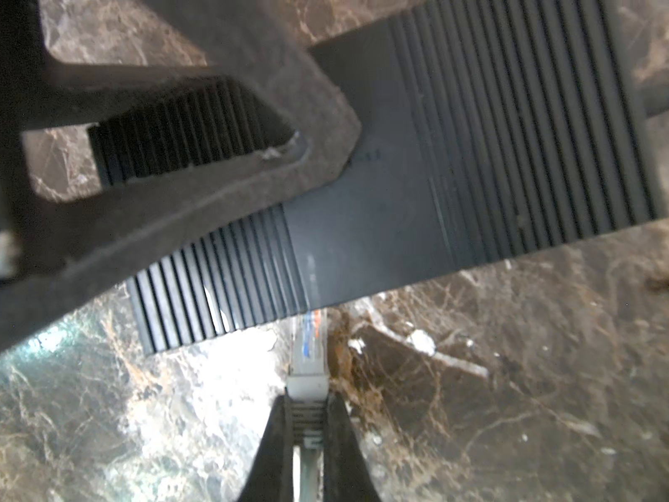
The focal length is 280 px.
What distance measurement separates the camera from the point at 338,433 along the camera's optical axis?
7.5 centimetres

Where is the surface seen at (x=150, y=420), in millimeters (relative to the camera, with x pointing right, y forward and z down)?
(-74, 107, 64)

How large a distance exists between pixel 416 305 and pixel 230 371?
7.3cm

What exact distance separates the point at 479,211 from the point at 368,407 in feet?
0.24

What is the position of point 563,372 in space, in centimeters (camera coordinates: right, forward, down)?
(7.7, 10.3, 3.8)

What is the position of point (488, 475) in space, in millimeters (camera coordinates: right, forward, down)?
(54, 105, 74)

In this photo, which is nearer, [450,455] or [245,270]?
[245,270]

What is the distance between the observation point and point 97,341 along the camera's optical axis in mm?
107

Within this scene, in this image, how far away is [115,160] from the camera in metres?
0.08

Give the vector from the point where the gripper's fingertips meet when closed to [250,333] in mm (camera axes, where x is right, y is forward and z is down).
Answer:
(-22, 10, -20)

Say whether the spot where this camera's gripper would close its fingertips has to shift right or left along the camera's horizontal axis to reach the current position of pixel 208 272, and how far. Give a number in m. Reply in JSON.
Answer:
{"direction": "left", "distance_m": 0.026}

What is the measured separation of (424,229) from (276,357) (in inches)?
2.69

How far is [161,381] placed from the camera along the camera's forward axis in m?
0.11

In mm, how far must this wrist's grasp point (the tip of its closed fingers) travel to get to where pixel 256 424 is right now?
27

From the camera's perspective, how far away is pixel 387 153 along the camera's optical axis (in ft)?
0.25

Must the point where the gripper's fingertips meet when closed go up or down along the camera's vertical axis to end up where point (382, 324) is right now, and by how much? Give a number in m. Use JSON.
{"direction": "up", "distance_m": 0.025}

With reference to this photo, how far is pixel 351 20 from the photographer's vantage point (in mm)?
99

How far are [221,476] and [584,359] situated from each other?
137mm

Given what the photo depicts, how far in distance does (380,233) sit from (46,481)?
0.17 meters

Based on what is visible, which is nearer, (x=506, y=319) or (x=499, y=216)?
(x=499, y=216)

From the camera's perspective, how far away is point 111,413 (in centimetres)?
10.8

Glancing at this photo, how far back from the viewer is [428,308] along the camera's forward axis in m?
0.10

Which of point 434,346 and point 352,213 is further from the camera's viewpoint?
point 434,346

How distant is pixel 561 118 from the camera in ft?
0.24

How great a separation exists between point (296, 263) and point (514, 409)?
3.58 inches
